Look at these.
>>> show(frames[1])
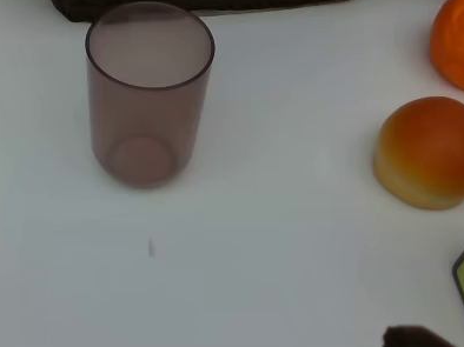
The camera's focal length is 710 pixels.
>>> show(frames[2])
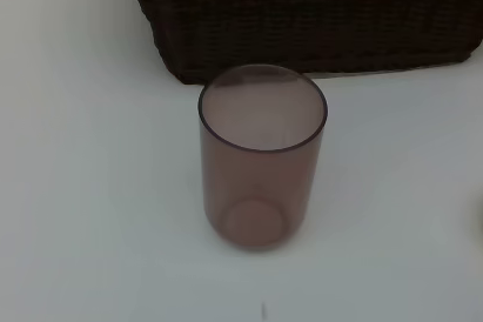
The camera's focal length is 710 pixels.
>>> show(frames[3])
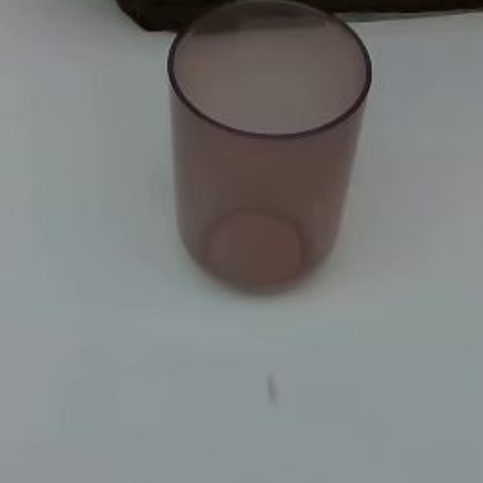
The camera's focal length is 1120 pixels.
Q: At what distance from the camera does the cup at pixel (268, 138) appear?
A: 35.2 centimetres
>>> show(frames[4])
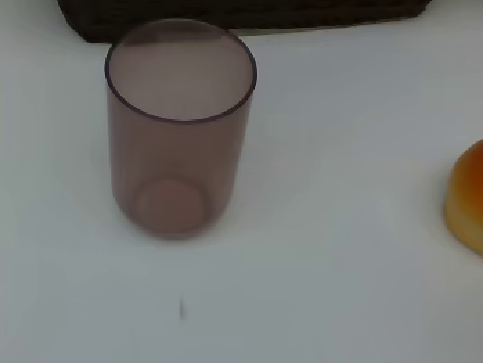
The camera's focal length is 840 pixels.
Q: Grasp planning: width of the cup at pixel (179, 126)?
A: 6.3 centimetres
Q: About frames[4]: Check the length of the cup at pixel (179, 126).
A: 10.6 centimetres
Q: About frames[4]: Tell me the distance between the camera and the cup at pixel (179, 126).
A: 35.2 centimetres
